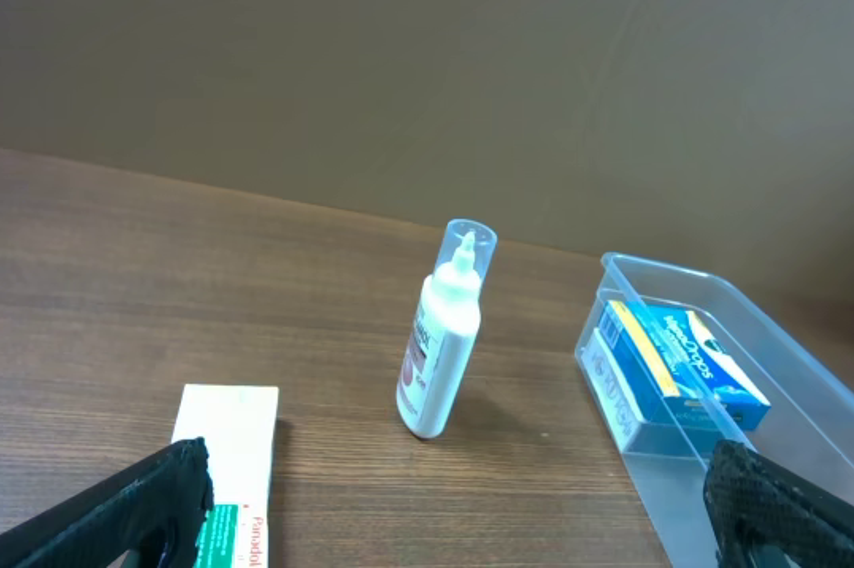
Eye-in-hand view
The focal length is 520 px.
Along the gripper's pointing direction, the small white bottle lies ahead of the fingertips by 17.9 cm.
Relative to the jaws, the side-to-side position of the small white bottle is 0.7 cm to the left.
Only counting the approach direction, the container at pixel <821, 433> is forward of the fingertip plane by 19.7 cm.
Lining my fingers up with the container at pixel <821, 433> takes a sideways move of 24.5 cm to the right.
